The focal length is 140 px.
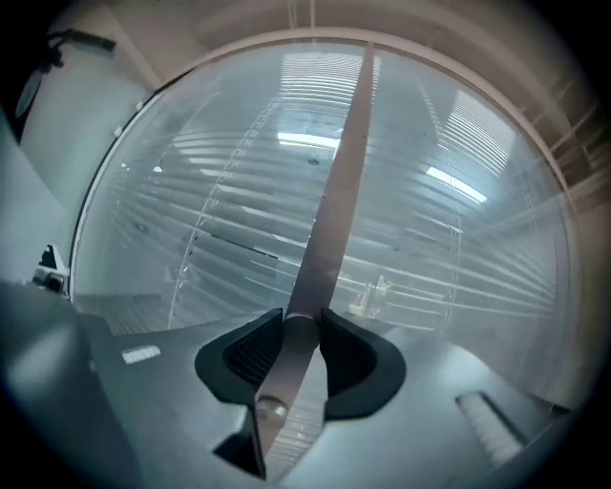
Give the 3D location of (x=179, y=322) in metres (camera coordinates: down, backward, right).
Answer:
(0.109, -0.148, -0.174)

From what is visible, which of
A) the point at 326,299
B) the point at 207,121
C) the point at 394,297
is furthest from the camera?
the point at 207,121

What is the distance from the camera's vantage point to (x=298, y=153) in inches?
7.57

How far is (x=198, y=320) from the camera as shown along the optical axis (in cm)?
14.8

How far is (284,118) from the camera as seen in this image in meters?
0.210

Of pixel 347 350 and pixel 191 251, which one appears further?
pixel 191 251

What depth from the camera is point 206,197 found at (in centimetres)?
18.4

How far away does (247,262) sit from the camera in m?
0.161

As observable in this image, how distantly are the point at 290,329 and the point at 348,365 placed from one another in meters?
0.050

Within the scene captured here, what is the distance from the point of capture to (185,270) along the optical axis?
163 mm

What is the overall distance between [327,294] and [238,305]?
0.348ft

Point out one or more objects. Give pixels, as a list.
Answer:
- single round knob [269,411]

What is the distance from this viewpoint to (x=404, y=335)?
135 millimetres

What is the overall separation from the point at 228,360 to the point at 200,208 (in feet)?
0.664

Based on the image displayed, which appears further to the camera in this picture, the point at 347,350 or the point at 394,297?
the point at 394,297

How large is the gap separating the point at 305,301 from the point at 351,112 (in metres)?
0.254

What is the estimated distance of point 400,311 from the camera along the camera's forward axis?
14.2cm

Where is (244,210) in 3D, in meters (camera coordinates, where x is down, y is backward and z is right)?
(-0.043, -0.177, -0.077)
